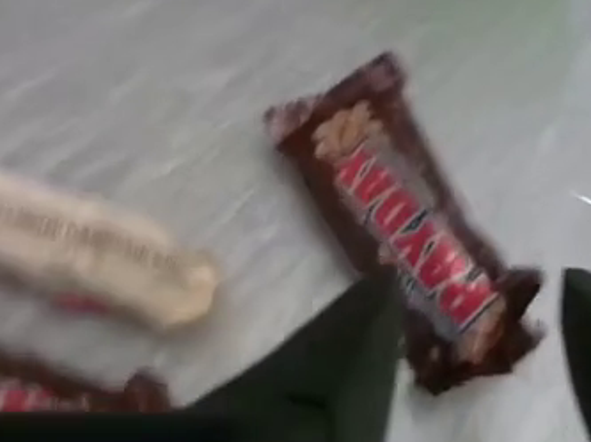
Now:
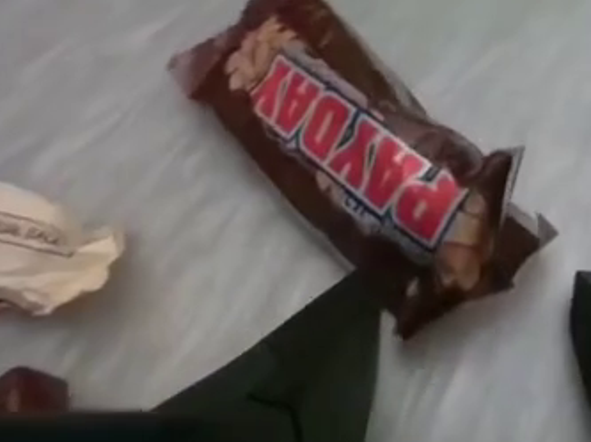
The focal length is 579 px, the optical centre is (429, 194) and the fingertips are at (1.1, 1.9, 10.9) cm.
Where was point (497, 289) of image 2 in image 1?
[501, 371]
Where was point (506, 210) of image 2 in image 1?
[521, 319]
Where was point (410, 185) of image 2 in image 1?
[455, 281]
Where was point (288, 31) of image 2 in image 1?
[376, 121]
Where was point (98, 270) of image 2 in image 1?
[203, 296]
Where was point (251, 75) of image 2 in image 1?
[336, 147]
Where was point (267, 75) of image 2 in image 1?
[352, 153]
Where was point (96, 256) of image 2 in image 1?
[201, 284]
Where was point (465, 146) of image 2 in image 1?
[499, 259]
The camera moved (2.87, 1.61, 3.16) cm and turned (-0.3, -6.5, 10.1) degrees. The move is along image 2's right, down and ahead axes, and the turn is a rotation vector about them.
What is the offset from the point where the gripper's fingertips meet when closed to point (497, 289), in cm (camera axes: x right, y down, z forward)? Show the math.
In image 1: (501, 371)
Lens distortion: small
Corrected for the turn = (501, 371) rotated by (0.3, 6.5, -10.1) degrees = (599, 350)
Disparity in x = 599 - 497 = 102 px
Pixels from centre = 599 - 429 = 170 px
Depth = (focal length * move right - pixels from centre * move ahead) / disparity = (579 * 2.87 - 170 * 3.16) / 102 = (1661.73 - 537.2) / 102 = 1124.53 / 102 = 11.0 cm
Right of the camera = (x - centre x) * depth / focal length = (497 - 429) * 11.0 / 579 = 1.3 cm
Down from the camera = (y - centre y) * depth / focal length = (289 - 194) * 11.0 / 579 = 1.8 cm
From the fingertips = (right, down, depth) - fingertips = (1.3, 1.8, 11.0) - (1.1, 1.9, 10.9) = (0.2, -0.1, 0.1) cm
Between the fingers? yes
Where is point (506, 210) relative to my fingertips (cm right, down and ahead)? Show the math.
In image 1: (521, 319)
Lens distortion: small
Corrected for the turn = (521, 319) rotated by (0.3, 6.5, -10.1) degrees = (610, 295)
Disparity in x = 610 - 506 = 104 px
Pixels from centre = 610 - 429 = 181 px
Depth = (focal length * move right - pixels from centre * move ahead) / disparity = (579 * 2.87 - 181 * 3.16) / 104 = (1661.73 - 571.96) / 104 = 1089.77 / 104 = 10.5 cm
Right of the camera = (x - centre x) * depth / focal length = (506 - 429) * 10.5 / 579 = 1.4 cm
Down from the camera = (y - centre y) * depth / focal length = (210 - 194) * 10.5 / 579 = 0.3 cm
From the fingertips = (right, down, depth) - fingertips = (1.4, 0.3, 10.5) - (1.1, 1.9, 10.9) = (0.3, -1.6, -0.4) cm
Between the fingers? maybe
